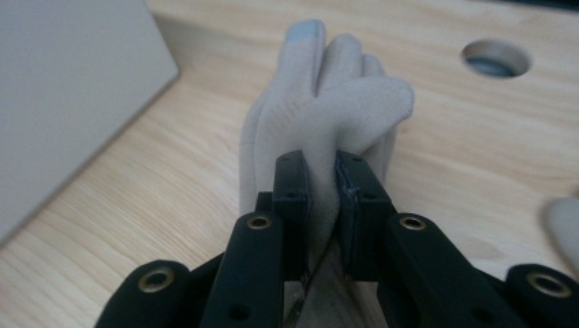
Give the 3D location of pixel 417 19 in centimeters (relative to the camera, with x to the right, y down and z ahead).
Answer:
(12.2, -13.7, 28.0)

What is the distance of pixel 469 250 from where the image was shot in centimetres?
15.9

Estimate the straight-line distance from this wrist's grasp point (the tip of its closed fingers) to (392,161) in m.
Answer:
0.101

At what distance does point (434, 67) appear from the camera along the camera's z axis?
24.1 cm

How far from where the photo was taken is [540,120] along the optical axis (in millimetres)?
202

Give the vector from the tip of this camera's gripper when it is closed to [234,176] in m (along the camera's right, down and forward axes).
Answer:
(-0.046, 0.002, 0.087)

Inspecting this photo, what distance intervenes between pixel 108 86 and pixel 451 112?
0.246 metres

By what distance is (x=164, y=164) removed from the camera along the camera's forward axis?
0.211 meters

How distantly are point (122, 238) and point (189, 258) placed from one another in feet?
0.155

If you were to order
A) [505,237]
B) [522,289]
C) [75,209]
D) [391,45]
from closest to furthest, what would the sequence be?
[522,289] < [505,237] < [75,209] < [391,45]

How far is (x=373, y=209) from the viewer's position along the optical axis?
0.069 meters

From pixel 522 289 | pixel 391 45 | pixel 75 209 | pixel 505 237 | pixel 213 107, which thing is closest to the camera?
pixel 522 289

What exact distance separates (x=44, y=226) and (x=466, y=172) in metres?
0.273

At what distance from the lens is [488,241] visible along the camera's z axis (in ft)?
0.526

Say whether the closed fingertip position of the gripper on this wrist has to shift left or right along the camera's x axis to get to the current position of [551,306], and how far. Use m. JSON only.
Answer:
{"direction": "right", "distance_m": 0.035}

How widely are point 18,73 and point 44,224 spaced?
0.095m

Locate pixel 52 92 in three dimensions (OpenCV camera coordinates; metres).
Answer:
(-0.144, -0.044, 0.180)

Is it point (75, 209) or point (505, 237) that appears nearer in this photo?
point (505, 237)

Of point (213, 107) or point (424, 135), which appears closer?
point (424, 135)

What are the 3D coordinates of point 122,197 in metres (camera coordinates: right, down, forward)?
(-0.112, 0.023, 0.199)

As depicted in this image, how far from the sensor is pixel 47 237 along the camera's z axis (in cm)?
18.7

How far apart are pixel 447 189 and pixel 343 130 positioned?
112 millimetres

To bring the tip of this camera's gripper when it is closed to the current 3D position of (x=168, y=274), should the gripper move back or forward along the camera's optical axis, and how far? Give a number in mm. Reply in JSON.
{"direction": "back", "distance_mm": 59}

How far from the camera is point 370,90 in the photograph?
0.344 feet

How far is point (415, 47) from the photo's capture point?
10.15 inches

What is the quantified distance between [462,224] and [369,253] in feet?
0.402

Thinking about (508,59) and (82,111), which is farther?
(508,59)
